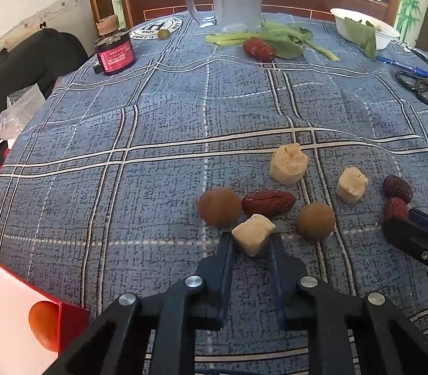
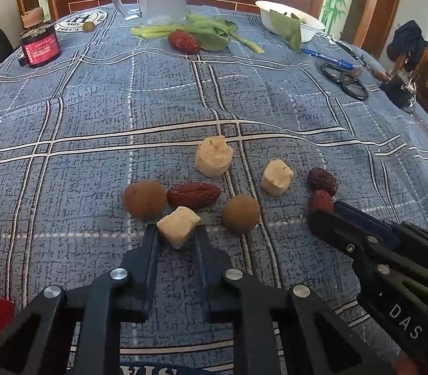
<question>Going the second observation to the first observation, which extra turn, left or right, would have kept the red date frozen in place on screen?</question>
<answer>Right.</answer>
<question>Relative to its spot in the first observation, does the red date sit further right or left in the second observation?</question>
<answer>Left.</answer>
